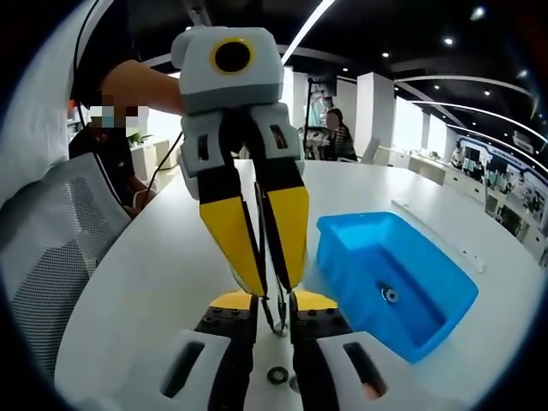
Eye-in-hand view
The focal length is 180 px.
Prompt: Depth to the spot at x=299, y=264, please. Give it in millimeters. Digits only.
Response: 83

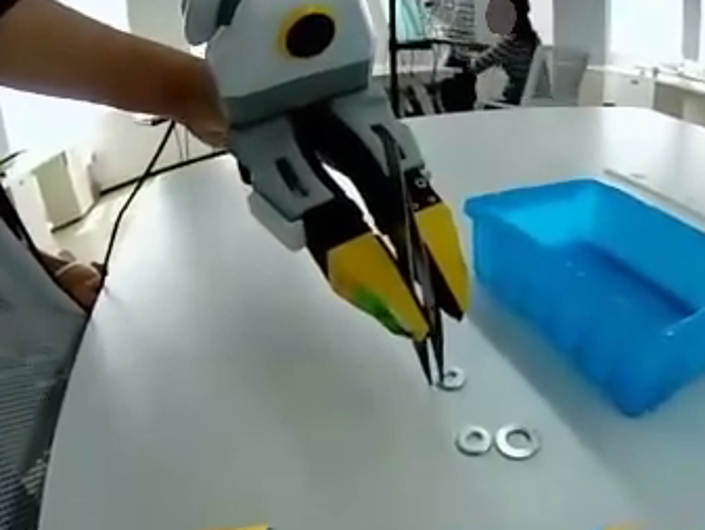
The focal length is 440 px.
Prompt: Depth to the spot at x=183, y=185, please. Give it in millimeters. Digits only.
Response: 656

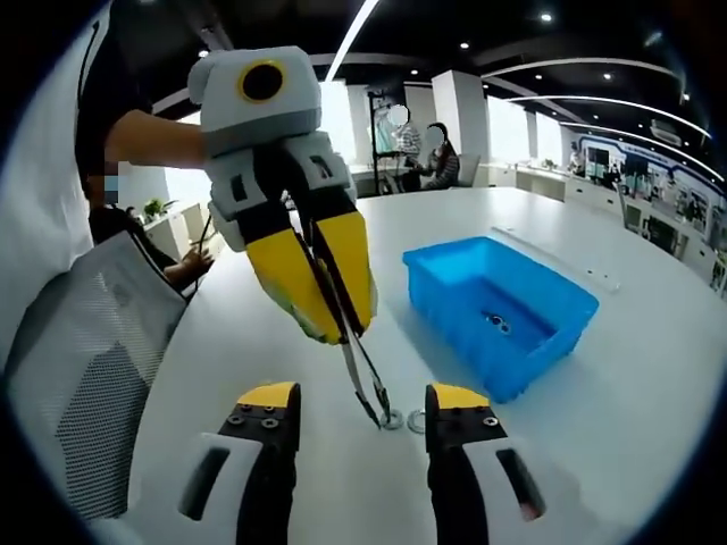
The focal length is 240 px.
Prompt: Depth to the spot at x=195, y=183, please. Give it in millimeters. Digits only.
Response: 3379

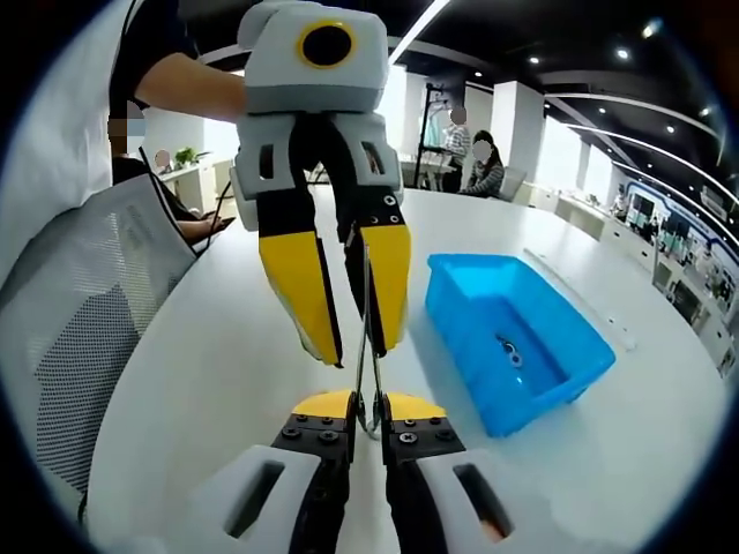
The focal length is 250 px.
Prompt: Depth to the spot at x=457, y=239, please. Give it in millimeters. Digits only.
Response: 407

